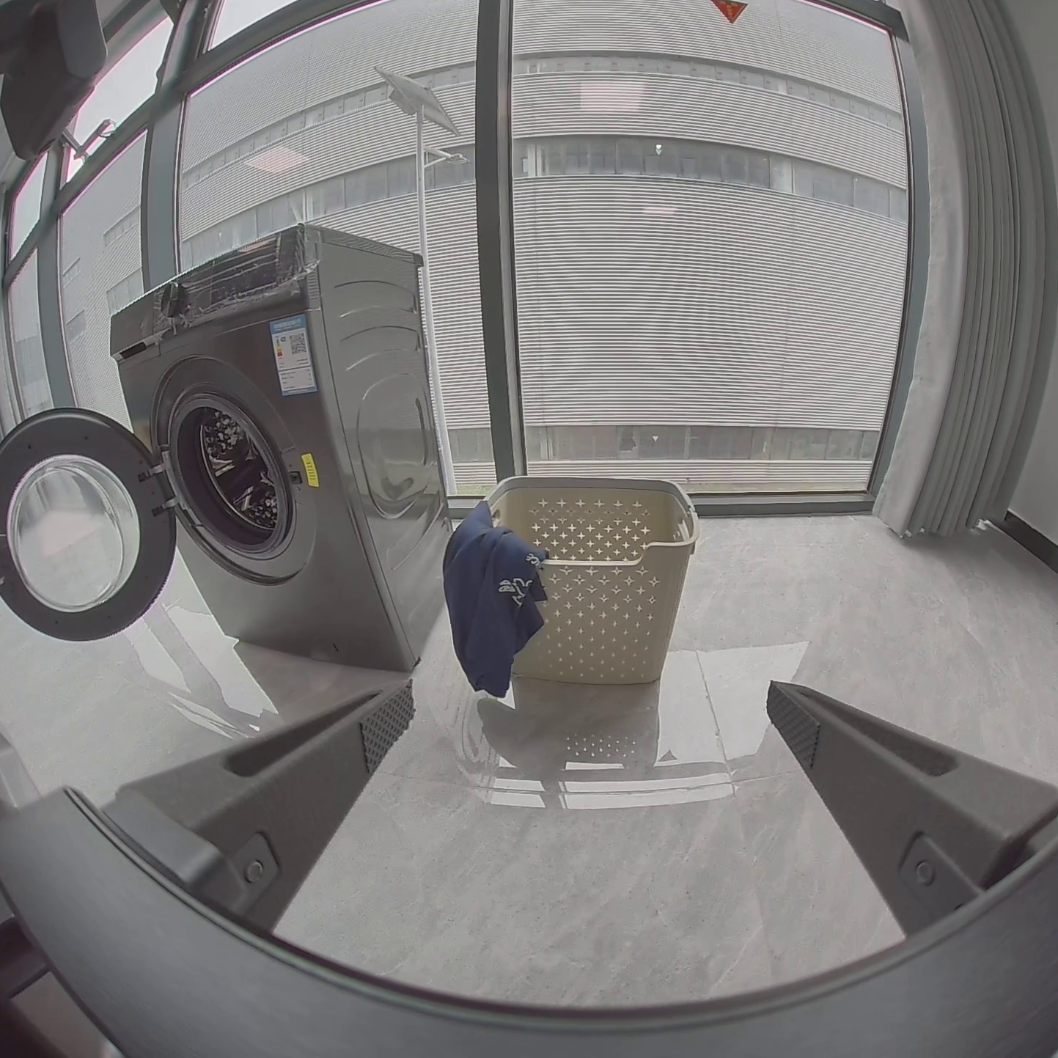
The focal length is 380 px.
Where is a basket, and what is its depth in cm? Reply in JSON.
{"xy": [603, 579], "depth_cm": 59.4}
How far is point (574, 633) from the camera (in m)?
0.655
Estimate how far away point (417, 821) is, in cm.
45.4
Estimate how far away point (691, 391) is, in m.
1.236
